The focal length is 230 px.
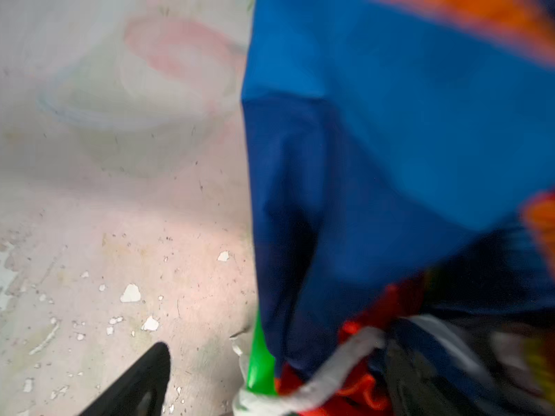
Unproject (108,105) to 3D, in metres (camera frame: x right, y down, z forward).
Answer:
(-0.206, -0.116, 0.284)

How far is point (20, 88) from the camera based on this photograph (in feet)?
0.96

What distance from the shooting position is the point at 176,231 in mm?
249

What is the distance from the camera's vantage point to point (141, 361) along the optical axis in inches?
3.06

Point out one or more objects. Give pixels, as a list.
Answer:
- rainbow shorts (385, 144)

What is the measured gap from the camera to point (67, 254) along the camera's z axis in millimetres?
250

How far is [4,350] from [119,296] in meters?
0.13

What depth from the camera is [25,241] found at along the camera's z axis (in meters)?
0.25

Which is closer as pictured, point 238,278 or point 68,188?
point 238,278

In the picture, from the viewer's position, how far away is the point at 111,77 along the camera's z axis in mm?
291

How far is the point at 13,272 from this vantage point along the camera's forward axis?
0.25m

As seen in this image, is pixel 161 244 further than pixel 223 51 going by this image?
No

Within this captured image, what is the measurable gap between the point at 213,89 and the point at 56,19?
0.791ft

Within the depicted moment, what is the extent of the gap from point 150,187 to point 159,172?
0.02 metres

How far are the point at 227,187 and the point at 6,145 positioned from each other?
0.914 ft

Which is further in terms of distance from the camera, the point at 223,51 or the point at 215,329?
the point at 223,51

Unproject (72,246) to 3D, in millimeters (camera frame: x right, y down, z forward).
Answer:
(-225, 40, 251)

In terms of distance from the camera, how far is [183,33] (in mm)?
299
